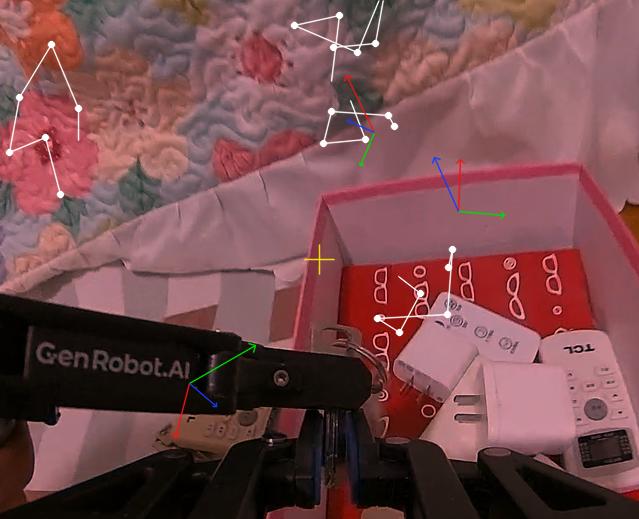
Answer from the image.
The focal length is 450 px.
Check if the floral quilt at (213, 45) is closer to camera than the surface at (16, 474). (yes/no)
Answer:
no
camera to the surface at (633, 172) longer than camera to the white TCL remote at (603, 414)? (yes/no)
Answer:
yes
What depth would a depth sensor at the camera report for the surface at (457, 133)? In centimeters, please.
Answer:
The surface at (457, 133) sits about 38.5 centimeters away.
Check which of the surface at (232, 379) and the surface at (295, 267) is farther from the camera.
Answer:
the surface at (295, 267)
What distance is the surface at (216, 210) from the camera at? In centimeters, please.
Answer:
Its depth is about 45.3 centimeters.
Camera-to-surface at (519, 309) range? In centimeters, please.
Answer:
Roughly 32.2 centimeters.
